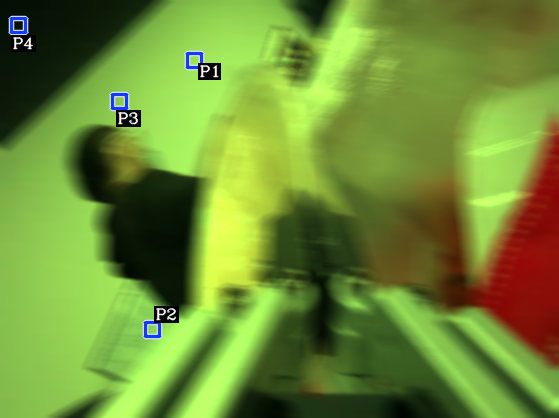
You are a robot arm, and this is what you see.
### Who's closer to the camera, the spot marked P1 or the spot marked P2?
the spot marked P2

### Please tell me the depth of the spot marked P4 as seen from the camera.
260 centimetres

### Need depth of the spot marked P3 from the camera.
314 centimetres

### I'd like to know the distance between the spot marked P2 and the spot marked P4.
245 centimetres

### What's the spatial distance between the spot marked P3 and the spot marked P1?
97 centimetres

